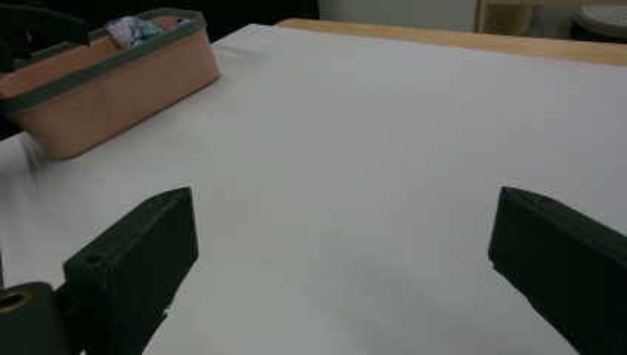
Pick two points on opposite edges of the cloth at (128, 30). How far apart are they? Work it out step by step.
Physical size ≈ 5.6 cm
Opposite edges: (113, 38), (150, 21)
Apparent size = √((150 - 113)² + (38 - 21)²) = 41 px
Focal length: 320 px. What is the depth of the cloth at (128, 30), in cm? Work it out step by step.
Depth = focal length × physical size / apparent size = 320 × 5.6 / 41 = 43.7 cm
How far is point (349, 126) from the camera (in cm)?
31.3
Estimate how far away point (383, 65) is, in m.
0.399
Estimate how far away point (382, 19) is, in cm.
157.8
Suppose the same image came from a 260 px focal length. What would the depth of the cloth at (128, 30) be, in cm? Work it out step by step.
Depth = focal length × physical size / apparent size = 260 × 5.6 / 41 = 35.5 cm
